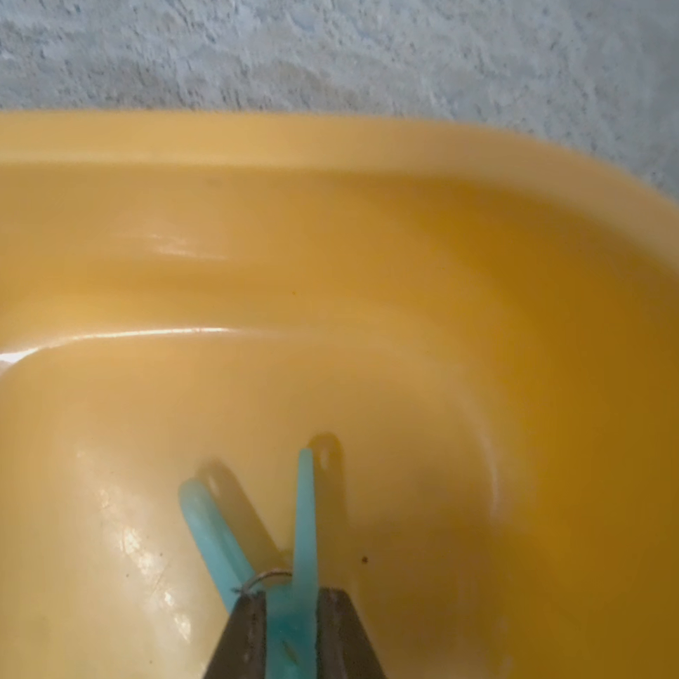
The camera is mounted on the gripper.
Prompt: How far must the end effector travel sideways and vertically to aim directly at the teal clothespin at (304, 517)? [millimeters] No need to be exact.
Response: right 2, up 7

